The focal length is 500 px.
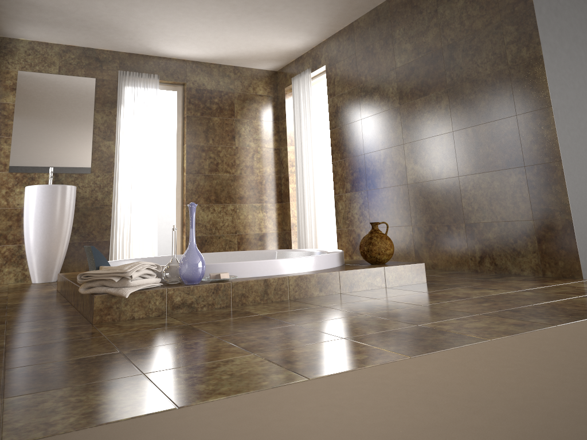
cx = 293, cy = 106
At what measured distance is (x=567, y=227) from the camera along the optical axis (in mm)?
3077

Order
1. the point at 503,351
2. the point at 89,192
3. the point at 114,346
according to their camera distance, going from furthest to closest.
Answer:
the point at 89,192 > the point at 114,346 > the point at 503,351

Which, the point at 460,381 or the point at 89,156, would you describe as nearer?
the point at 460,381

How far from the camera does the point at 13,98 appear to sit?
5152 mm

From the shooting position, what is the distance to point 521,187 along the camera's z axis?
11.1 feet

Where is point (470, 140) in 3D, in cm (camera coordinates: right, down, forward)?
(135, 26, 379)

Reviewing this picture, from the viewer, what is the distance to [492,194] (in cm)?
358

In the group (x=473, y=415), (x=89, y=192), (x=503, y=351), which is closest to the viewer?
(x=473, y=415)

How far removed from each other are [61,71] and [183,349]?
14.9 ft

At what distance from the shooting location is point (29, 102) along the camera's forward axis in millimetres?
5209

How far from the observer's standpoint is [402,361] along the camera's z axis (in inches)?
54.0

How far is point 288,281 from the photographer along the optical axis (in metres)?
2.72

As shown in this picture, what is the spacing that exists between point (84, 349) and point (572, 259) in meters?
2.77

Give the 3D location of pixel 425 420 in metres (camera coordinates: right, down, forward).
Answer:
(0.25, 0.60, 0.95)

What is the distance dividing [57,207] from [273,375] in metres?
4.09

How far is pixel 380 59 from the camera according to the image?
483 cm

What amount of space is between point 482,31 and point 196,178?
3.64 metres

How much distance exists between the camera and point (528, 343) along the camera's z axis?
1501mm

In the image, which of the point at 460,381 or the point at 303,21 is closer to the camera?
the point at 460,381

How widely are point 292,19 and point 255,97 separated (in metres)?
1.67

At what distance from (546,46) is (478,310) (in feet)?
6.62

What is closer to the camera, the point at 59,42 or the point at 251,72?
the point at 59,42

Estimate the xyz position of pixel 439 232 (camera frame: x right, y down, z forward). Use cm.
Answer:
(118, 102, 399)
